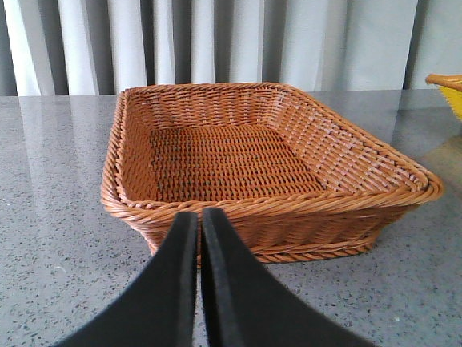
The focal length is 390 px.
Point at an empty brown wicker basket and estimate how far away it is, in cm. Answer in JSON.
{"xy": [270, 203], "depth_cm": 24.5}
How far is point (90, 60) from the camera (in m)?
0.72
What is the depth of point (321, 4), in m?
0.71
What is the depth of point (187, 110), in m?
0.54
